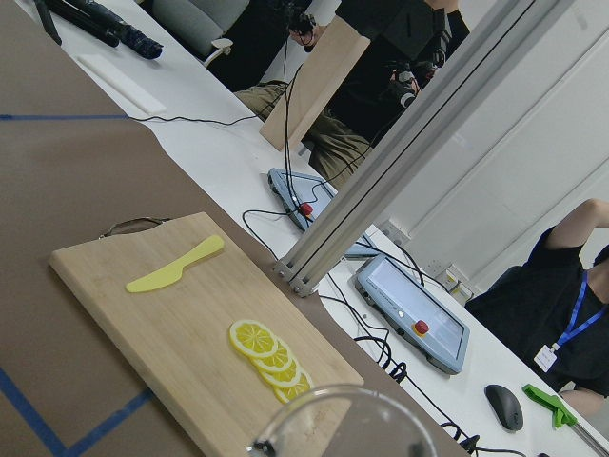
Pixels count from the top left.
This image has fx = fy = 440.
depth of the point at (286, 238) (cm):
97
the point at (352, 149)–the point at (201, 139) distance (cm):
66
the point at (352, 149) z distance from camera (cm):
158
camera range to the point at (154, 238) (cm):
54
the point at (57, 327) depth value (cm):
41
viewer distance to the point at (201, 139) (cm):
108
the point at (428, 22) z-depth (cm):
107
